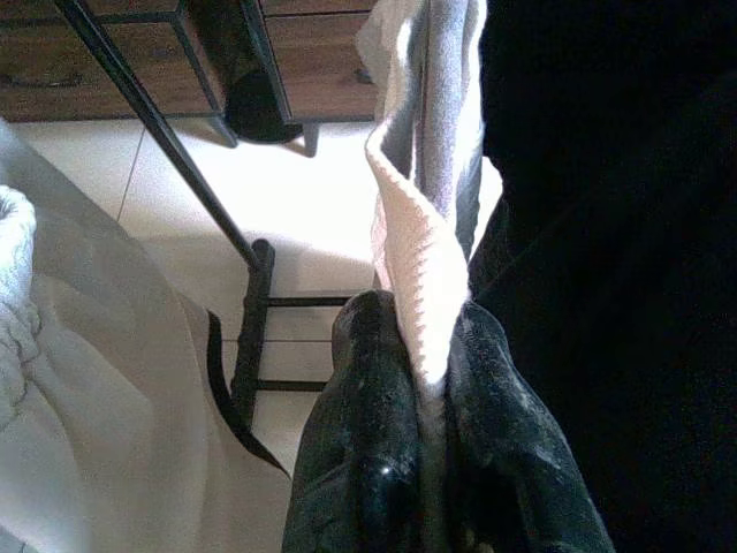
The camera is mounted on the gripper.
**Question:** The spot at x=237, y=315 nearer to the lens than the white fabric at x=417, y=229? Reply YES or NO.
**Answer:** NO.

